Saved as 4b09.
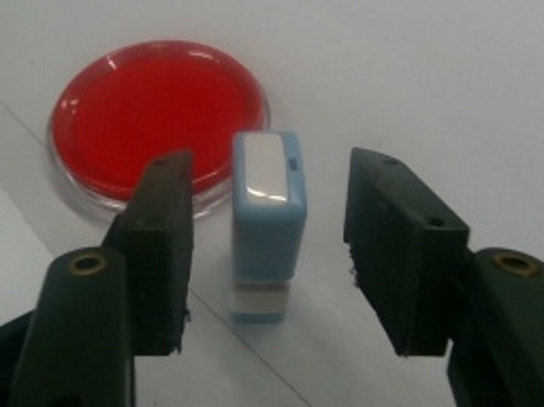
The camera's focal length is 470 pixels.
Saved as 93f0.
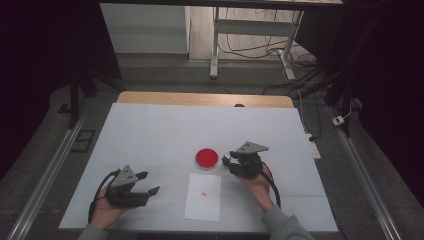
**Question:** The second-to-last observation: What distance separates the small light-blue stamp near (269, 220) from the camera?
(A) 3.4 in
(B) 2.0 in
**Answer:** A

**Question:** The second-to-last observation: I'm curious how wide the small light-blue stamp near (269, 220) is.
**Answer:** 0.5 in.

